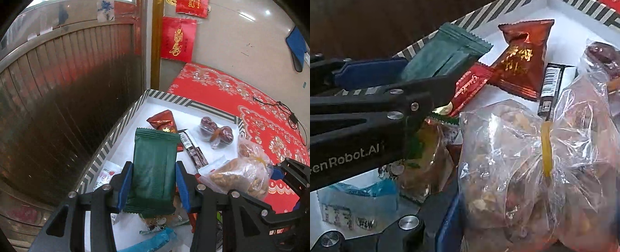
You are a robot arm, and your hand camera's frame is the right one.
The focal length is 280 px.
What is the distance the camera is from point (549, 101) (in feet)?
0.668

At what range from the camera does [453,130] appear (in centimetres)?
20.4

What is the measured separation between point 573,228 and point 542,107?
0.130 metres

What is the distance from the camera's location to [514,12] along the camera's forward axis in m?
0.279

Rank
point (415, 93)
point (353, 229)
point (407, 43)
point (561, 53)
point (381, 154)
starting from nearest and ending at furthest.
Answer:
point (381, 154) < point (415, 93) < point (353, 229) < point (561, 53) < point (407, 43)

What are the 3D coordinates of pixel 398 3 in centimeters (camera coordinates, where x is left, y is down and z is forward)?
(10.9, -17.9, 39.2)

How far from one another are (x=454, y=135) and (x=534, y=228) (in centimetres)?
12.3

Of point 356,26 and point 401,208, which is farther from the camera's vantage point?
point 356,26

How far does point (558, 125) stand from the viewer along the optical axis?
9.9 centimetres

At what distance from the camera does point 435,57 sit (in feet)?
0.628

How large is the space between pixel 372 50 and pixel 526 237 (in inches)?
16.06

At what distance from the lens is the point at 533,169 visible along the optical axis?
8.8 cm

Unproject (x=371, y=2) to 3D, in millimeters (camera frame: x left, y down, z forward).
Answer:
(147, -173, 374)

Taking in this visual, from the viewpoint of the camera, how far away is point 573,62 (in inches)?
9.07

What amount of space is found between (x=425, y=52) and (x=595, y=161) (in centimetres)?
15.0

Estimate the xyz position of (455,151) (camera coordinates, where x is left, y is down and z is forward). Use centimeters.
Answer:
(0.7, 1.8, 19.7)

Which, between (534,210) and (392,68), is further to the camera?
(392,68)

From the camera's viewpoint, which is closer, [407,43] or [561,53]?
[561,53]

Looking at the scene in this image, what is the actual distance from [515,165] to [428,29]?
15.69 inches

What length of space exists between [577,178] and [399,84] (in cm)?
10.3

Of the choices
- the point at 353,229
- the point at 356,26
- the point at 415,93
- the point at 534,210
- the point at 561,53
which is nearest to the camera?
the point at 534,210

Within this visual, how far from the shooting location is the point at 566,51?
0.242 meters

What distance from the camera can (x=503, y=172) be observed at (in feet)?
0.304
